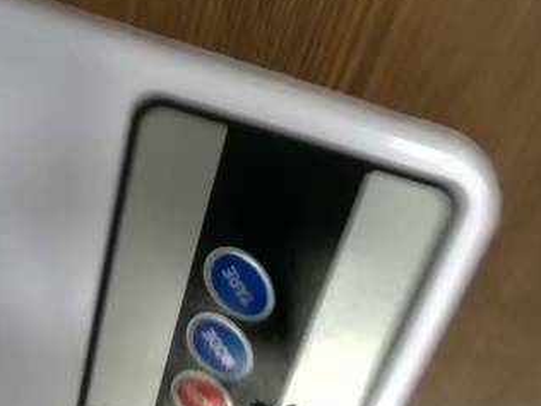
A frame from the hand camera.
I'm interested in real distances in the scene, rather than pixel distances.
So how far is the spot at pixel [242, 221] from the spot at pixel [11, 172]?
around 1.6 inches
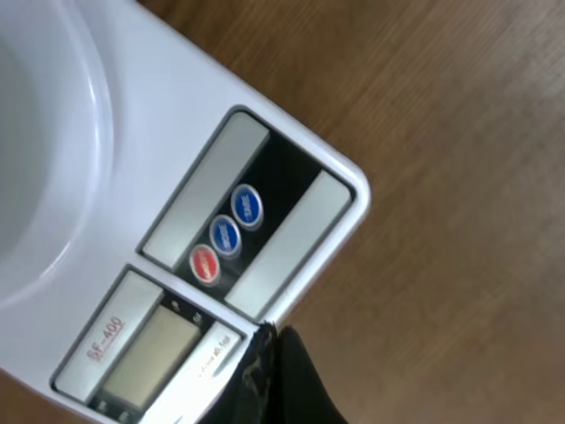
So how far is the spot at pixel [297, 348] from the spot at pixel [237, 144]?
around 3.1 inches
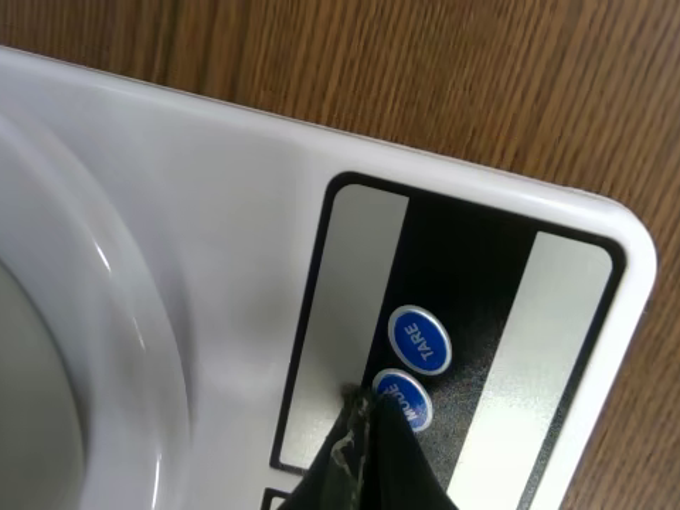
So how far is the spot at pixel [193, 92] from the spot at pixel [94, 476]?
around 3.4 inches
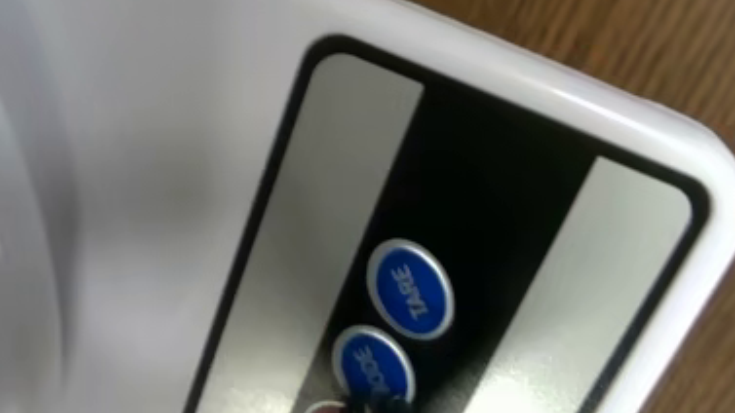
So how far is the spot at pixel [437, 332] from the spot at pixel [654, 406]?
around 1.7 inches
